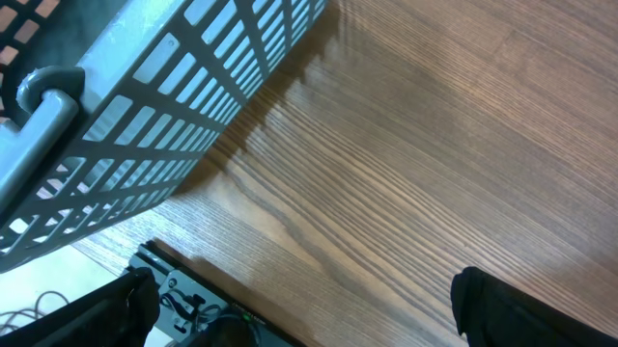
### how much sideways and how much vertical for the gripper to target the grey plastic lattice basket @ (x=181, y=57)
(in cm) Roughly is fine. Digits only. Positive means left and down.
(6, -6)

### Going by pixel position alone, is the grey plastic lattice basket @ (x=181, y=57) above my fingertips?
yes

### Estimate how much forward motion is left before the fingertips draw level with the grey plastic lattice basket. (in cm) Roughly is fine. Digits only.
10

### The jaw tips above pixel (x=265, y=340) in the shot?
yes

